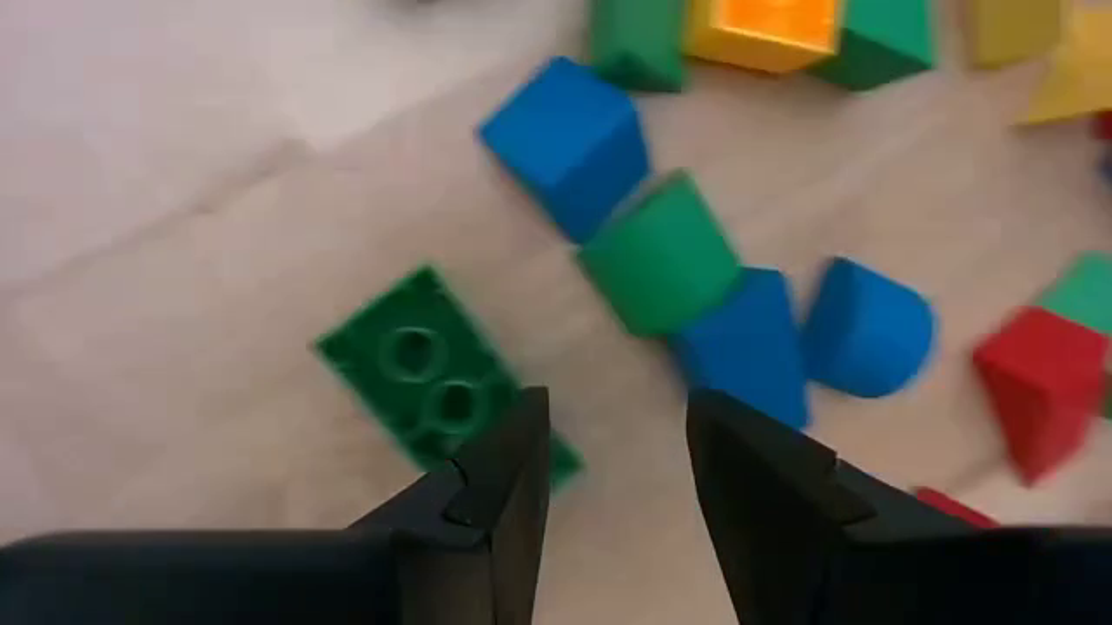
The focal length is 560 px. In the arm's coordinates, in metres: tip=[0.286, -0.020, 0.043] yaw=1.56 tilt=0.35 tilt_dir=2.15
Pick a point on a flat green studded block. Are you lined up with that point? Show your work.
Flat green studded block: at (426, 374)
Going straight down, the gripper lands at: (545, 358)
Error right in the image ~ -0.033 m
Error up in the image ~ 0.003 m
Image right, in the arm's axes = (cos(yaw), sin(yaw)) = (cos(1.56), sin(1.56)) = (0.011, 1.000)
Image up, in the arm's axes = (-sin(yaw), cos(yaw)) = (-1.000, 0.011)
Move = error right * image right + error up * image up = -0.033 * (0.011, 1.000) + 0.003 * (-1.000, 0.011) = (-0.003, -0.033) m
Goal = tip + move = (0.286, -0.020) + (-0.003, -0.033) = (0.283, -0.053) m
Distance to move = sqrt((-0.003)**2 + (-0.033)**2) = 0.033 m
Lined up (within 0.02 m)? 0.033 >= 0.02, so no
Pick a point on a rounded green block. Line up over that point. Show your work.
Rounded green block: at (661, 257)
Going straight down, the gripper lands at: (545, 358)
Error right in the image ~ 0.026 m
Error up in the image ~ 0.028 m
Image right, in the arm's axes = (cos(yaw), sin(yaw)) = (cos(1.56), sin(1.56)) = (0.011, 1.000)
Image up, in the arm's axes = (-sin(yaw), cos(yaw)) = (-1.000, 0.011)
Move = error right * image right + error up * image up = 0.026 * (0.011, 1.000) + 0.028 * (-1.000, 0.011) = (-0.028, 0.026) m
Goal = tip + move = (0.286, -0.020) + (-0.028, 0.026) = (0.258, 0.006) m
Distance to move = sqrt((-0.028)**2 + 0.026**2) = 0.038 m
Lined up already (within 0.02 m)? 0.038 >= 0.02, so no
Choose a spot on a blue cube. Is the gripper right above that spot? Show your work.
Blue cube: at (565, 139)
Going straight down, the gripper lands at: (545, 358)
Error right in the image ~ 0.001 m
Error up in the image ~ 0.057 m
Image right, in the arm's axes = (cos(yaw), sin(yaw)) = (cos(1.56), sin(1.56)) = (0.011, 1.000)
Image up, in the arm's axes = (-sin(yaw), cos(yaw)) = (-1.000, 0.011)
Move = error right * image right + error up * image up = 0.001 * (0.011, 1.000) + 0.057 * (-1.000, 0.011) = (-0.057, 0.002) m
Goal = tip + move = (0.286, -0.020) + (-0.057, 0.002) = (0.229, -0.018) m
Distance to move = sqrt((-0.057)**2 + 0.002**2) = 0.057 m
Lined up (within 0.02 m)? 0.057 >= 0.02, so no
